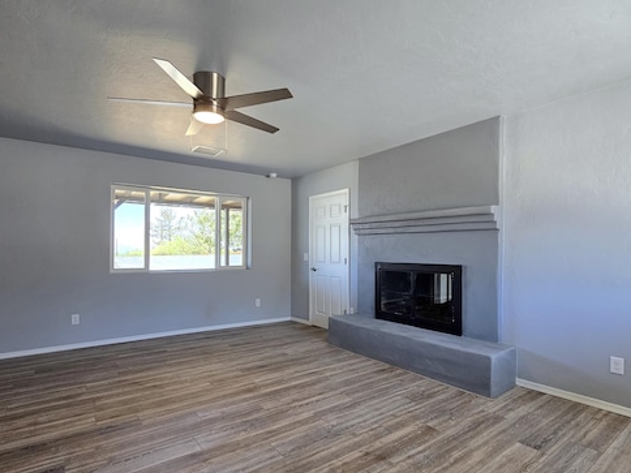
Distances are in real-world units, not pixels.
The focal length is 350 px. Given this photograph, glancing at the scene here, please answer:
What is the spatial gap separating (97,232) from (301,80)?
336 cm

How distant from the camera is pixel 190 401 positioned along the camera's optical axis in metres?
2.68

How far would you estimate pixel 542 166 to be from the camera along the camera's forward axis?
306cm

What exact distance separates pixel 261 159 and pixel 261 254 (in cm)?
168

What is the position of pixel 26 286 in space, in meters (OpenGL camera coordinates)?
(-3.33, -0.57, -3.89)

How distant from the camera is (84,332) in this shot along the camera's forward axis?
13.8ft

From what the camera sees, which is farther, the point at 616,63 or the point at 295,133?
the point at 295,133

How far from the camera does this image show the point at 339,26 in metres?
2.04

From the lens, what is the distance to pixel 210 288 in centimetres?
520

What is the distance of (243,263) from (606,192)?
462 centimetres

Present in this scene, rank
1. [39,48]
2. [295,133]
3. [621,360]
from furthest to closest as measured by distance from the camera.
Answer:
[295,133] → [621,360] → [39,48]

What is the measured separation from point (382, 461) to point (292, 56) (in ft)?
8.32

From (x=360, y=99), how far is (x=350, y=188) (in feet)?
6.83

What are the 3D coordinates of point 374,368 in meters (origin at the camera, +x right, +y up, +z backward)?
(0.60, -1.35, -3.50)

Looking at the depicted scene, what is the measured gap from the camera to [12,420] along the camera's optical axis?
2.36 metres

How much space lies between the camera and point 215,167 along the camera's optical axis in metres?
5.21

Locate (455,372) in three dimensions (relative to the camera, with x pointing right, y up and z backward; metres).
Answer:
(1.22, -1.19, -3.01)

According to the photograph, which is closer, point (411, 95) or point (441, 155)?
point (411, 95)

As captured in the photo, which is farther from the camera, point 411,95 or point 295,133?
point 295,133

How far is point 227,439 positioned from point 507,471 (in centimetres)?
162

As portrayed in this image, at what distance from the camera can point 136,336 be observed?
4536mm

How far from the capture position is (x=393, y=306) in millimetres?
4276

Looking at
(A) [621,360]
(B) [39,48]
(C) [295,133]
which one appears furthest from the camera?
(C) [295,133]
